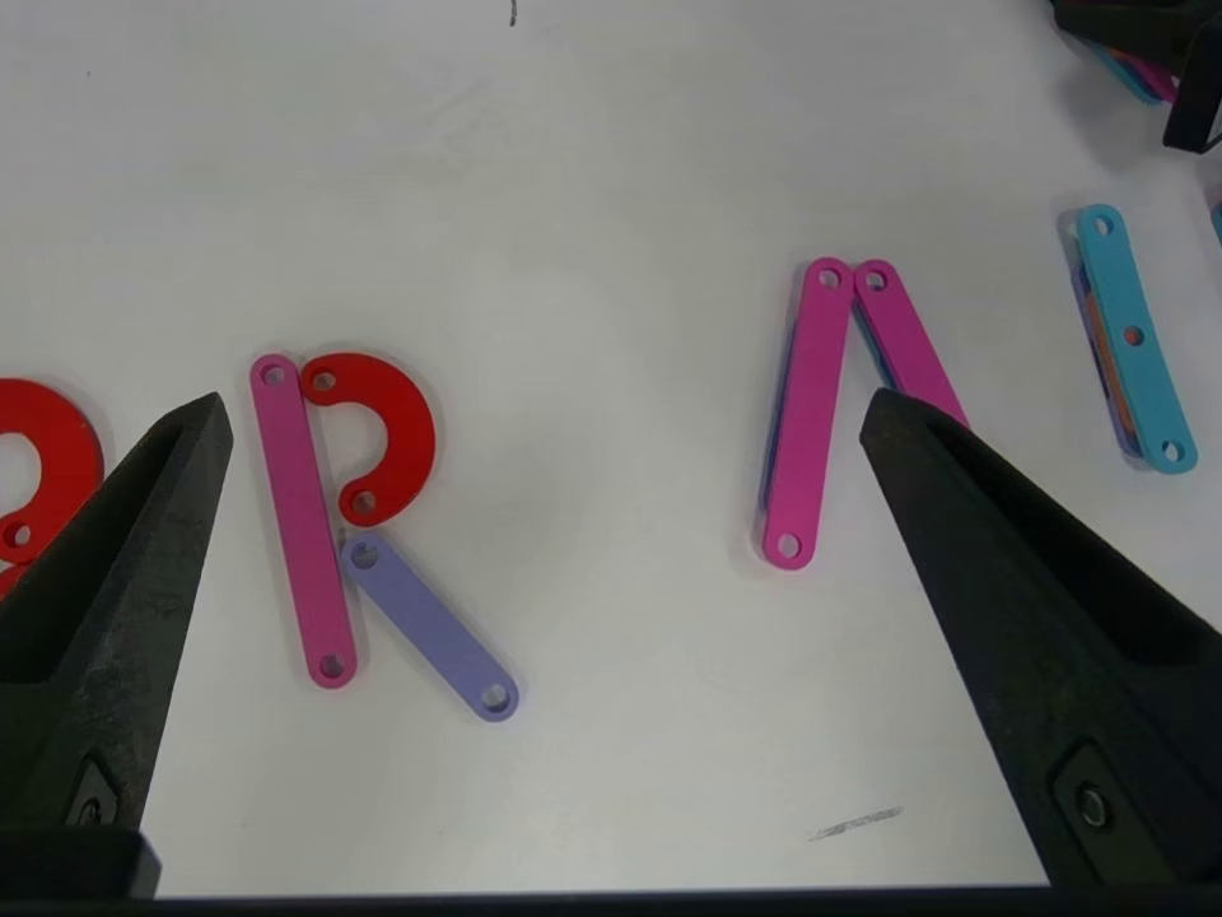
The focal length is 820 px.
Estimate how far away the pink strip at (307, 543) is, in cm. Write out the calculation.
Physical span ≈ 13.1 cm
Opposite edges: (269, 355), (337, 687)
Apparent span = √((337 − 269)² + (687 − 355)²) = 339 px
Distance from the camera = focal length × physical span / apparent span = 820 × 13.1 / 339 = 31.7 cm
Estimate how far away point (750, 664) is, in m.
0.316
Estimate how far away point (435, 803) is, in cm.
29.9
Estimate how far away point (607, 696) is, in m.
0.311
